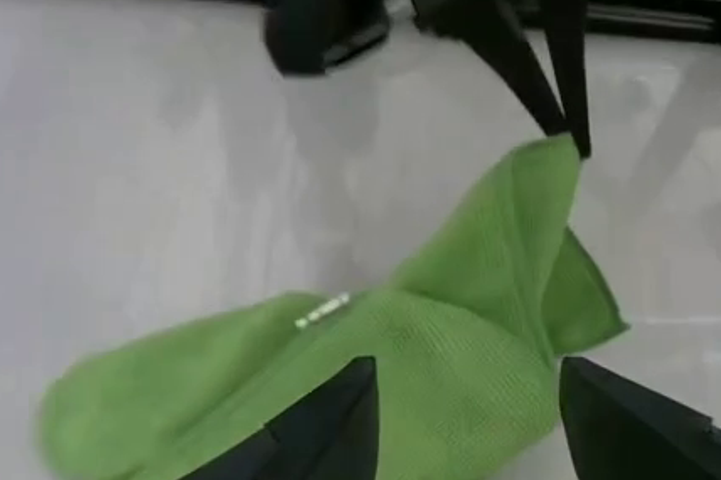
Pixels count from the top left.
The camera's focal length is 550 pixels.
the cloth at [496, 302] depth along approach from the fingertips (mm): 101
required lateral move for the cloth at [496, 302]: right
